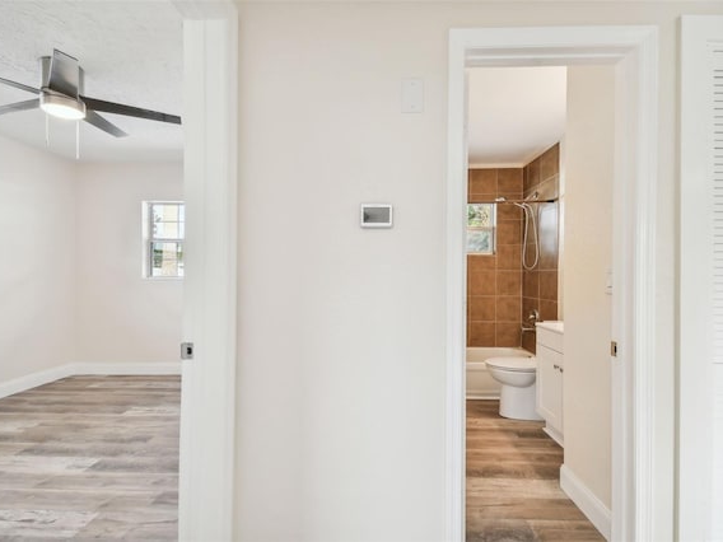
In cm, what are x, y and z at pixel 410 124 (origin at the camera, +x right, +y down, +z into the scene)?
(18, -54, 153)

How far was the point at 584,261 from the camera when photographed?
2127 mm

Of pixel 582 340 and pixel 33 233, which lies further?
pixel 33 233

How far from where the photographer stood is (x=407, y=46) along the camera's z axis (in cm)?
152

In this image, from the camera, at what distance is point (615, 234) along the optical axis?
163 centimetres

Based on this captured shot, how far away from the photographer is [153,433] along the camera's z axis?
3200mm

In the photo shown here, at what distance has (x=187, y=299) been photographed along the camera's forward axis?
1.48 m

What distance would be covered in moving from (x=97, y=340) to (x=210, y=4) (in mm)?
4734

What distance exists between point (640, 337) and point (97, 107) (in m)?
2.99

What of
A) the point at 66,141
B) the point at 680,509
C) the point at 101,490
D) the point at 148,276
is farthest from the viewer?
the point at 148,276

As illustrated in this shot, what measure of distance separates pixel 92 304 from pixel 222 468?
4384mm

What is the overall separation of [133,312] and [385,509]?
440 cm

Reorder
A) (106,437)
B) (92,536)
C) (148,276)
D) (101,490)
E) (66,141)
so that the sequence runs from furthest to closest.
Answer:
1. (148,276)
2. (66,141)
3. (106,437)
4. (101,490)
5. (92,536)

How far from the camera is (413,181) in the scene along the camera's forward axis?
1529mm

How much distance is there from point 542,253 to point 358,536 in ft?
11.2

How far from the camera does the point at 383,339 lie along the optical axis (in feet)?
5.05

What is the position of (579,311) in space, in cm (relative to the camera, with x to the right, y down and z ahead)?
(115, 21, 216)

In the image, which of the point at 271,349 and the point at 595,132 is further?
the point at 595,132

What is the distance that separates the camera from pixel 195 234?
58.5 inches

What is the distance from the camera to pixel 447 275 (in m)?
1.50

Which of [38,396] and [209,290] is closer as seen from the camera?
[209,290]

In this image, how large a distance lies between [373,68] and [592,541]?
223 cm

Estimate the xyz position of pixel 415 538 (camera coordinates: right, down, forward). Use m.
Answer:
(0.20, 0.97, 1.50)
